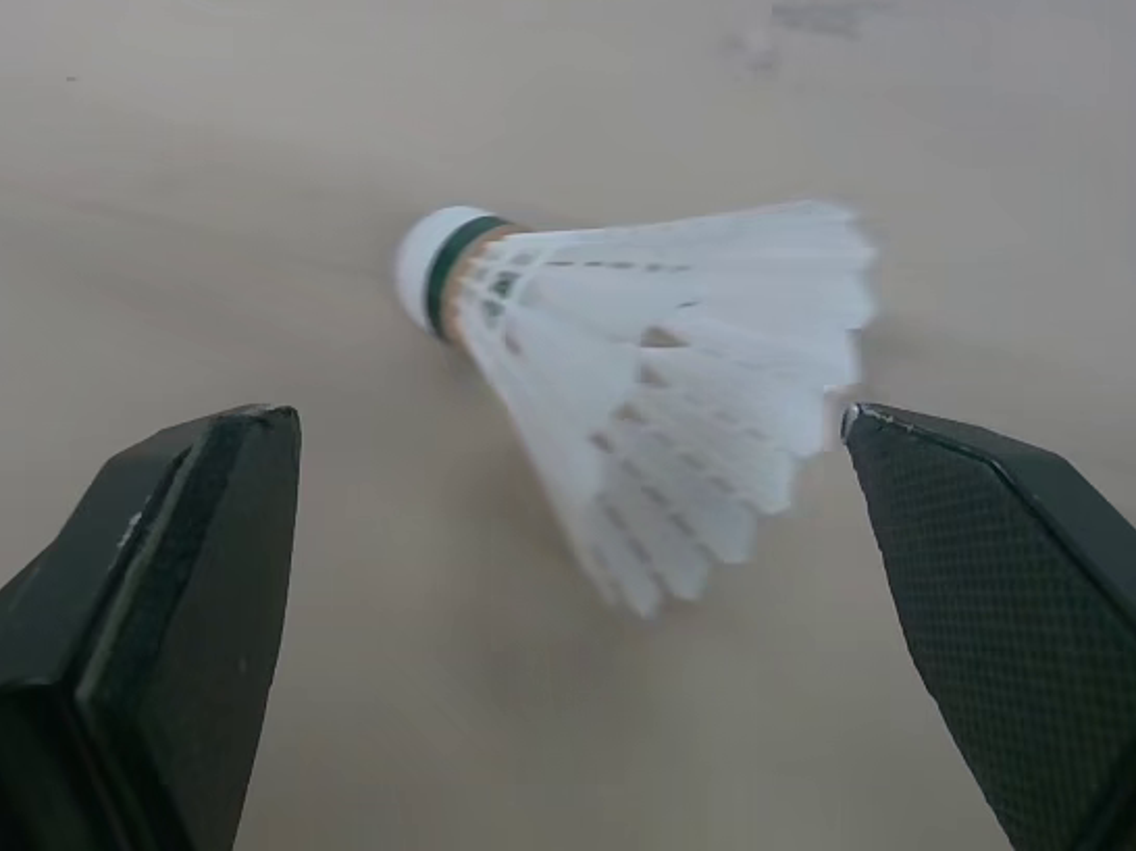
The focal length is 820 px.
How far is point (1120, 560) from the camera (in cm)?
6.3
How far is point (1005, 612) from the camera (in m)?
0.071
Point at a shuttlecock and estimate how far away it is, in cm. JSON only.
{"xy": [658, 373], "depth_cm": 13.3}
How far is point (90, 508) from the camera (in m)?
0.067
